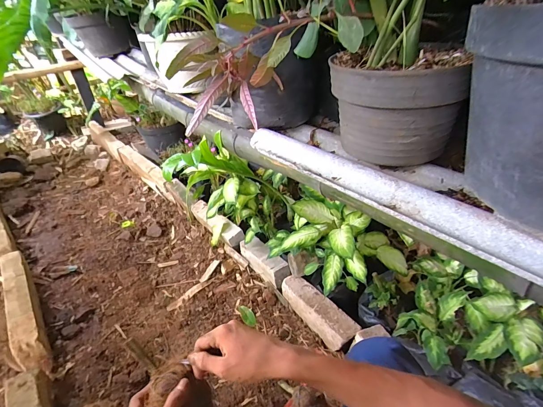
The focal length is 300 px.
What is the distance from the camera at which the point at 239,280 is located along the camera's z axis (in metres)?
1.220

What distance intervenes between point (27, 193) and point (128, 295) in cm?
115.4

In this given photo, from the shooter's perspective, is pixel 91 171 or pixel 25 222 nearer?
pixel 25 222

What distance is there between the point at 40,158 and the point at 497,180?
2617 mm

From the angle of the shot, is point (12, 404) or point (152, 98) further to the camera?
point (152, 98)

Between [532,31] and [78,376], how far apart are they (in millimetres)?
1300

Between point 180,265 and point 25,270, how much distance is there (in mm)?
600

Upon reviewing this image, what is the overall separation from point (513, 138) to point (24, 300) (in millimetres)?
1410

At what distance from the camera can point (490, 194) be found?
0.314 meters

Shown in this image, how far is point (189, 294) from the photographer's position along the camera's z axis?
122.0 cm

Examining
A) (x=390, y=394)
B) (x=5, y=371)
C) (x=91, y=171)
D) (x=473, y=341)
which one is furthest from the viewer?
(x=91, y=171)

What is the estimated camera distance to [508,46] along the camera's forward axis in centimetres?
23.8

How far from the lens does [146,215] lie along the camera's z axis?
1.617 metres

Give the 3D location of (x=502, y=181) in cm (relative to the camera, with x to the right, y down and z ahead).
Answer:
(22.4, -2.2, 29.4)

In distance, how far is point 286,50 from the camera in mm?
416

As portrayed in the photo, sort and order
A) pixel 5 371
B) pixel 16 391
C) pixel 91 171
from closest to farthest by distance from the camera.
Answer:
pixel 16 391 < pixel 5 371 < pixel 91 171

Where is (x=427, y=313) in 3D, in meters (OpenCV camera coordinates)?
(0.405, 0.285, 0.781)

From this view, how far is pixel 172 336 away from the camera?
1.087m

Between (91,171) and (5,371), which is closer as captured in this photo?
(5,371)

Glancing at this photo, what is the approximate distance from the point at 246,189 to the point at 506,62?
96.9 centimetres

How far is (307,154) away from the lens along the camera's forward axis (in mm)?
520

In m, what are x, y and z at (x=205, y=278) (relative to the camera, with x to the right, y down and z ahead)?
(-0.275, 0.316, 1.267)

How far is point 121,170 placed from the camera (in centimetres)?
201.0
